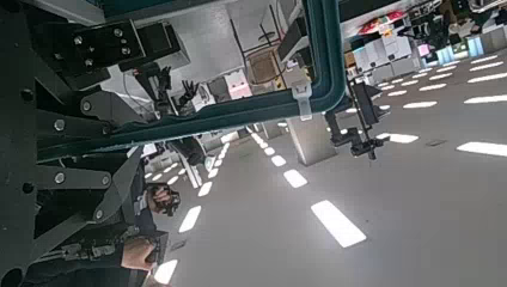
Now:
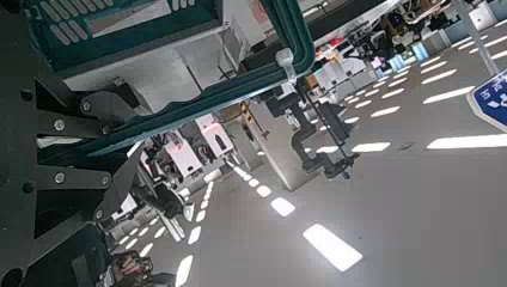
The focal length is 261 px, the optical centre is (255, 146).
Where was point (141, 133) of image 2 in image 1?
moved
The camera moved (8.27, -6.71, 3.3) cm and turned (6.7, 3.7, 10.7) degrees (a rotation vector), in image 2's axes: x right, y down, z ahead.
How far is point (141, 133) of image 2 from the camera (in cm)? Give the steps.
In image 1: it moved, so can't triangulate
Estimated depth ≈ 15.6 cm
